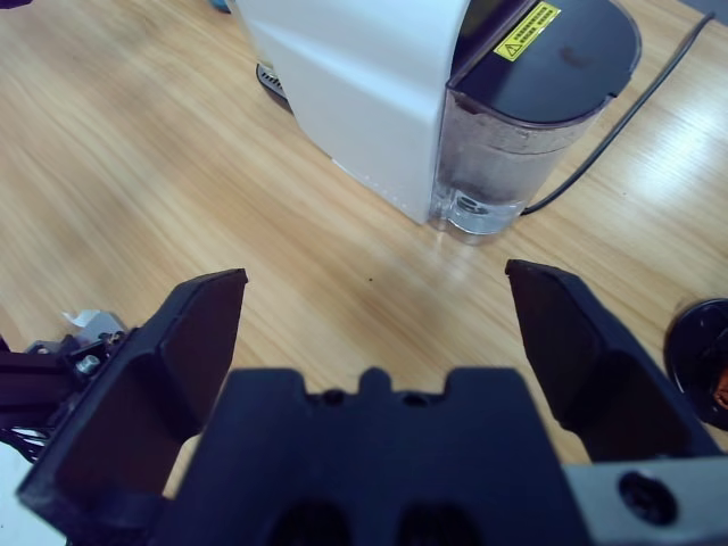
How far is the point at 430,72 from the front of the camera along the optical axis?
174 mm

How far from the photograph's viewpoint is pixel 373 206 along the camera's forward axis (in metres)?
0.347

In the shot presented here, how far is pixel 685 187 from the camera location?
32.0 cm

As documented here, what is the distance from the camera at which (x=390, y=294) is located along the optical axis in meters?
0.321

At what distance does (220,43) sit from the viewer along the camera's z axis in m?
0.425

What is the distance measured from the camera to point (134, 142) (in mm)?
397

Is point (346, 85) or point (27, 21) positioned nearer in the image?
point (346, 85)

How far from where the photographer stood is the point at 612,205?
32.3 cm

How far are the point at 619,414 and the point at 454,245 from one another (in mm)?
266

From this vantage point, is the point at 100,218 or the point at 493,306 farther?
the point at 100,218

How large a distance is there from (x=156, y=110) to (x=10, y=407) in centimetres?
34.8

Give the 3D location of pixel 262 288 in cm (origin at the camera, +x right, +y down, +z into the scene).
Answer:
(-11.1, 0.0, 33.5)

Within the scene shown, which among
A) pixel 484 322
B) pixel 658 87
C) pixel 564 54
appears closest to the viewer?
pixel 564 54

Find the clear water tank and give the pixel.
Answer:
(513, 148)

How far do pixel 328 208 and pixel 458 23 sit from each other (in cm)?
22.0

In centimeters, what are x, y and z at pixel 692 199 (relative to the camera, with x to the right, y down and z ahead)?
(30.5, -8.5, 31.6)

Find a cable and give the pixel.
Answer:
(617, 127)

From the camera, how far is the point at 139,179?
38.3 centimetres

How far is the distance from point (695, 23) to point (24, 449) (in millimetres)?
795
